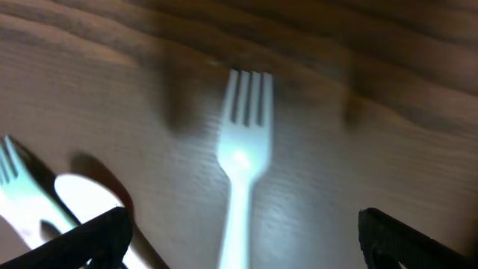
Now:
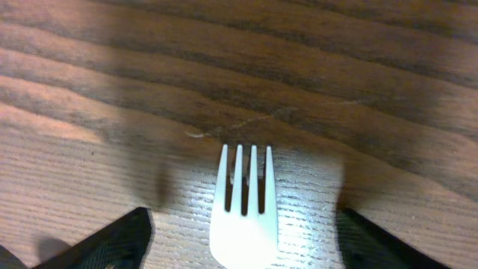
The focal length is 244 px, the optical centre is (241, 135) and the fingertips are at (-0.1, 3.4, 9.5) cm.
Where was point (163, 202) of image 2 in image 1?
[182, 122]
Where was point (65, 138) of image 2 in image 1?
[107, 62]
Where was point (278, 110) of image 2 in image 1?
[276, 43]
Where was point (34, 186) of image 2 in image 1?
[75, 104]
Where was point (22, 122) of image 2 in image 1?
[73, 46]
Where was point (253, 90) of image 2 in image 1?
[258, 26]
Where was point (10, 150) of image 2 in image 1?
[59, 71]
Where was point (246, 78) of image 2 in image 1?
[252, 16]
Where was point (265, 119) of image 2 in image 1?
[267, 51]
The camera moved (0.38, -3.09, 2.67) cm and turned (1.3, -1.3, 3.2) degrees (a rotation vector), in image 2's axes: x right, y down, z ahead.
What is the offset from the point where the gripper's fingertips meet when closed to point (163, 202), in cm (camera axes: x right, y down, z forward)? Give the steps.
Match in image 1: (182, 122)
Lens distortion: small
Corrected for the turn = (182, 122) rotated by (-1.3, 1.3, -3.2) degrees = (187, 131)
Disparity in y = 131 - 202 = -71 px
Pixels from centre = 131 - 135 = -4 px
Depth = (focal length · move down - pixels from centre · move ahead) / disparity = (244 · (-3.09) - (-4) · 2.67) / (-71) = (-753.96 - (-10.68)) / (-71) = -743.28 / (-71) = 10.5 cm
Right of the camera = (x - centre x) · depth / focal length = (163 - 241) · 10.5 / 244 = -3.4 cm
Down from the camera = (y - centre y) · depth / focal length = (202 - 135) · 10.5 / 244 = 2.9 cm
From the fingertips = (right, down, depth) - fingertips = (-3.4, 2.9, 10.5) - (-0.1, 3.4, 9.5) = (-3.3, -0.5, 1.0) cm
If I closed now, would that point be between the fingertips? maybe
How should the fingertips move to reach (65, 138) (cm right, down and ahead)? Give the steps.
Match in image 1: (107, 62)
Lens distortion: small
Corrected for the turn = (107, 62) rotated by (-1.3, 1.3, -3.2) degrees = (111, 76)
Disparity in y = 76 - 138 = -62 px
Pixels from centre = 76 - 135 = -59 px
Depth = (focal length · move down - pixels from centre · move ahead) / disparity = (244 · (-3.09) - (-59) · 2.67) / (-62) = (-753.96 - (-157.53)) / (-62) = -596.43 / (-62) = 9.6 cm
Right of the camera = (x - centre x) · depth / focal length = (65 - 241) · 9.6 / 244 = -6.9 cm
Down from the camera = (y - centre y) · depth / focal length = (138 - 135) · 9.6 / 244 = 0.1 cm
From the fingertips = (right, down, depth) - fingertips = (-6.9, 0.1, 9.6) - (-0.1, 3.4, 9.5) = (-6.8, -3.3, 0.1) cm
If I closed now, would that point be between the fingertips? no
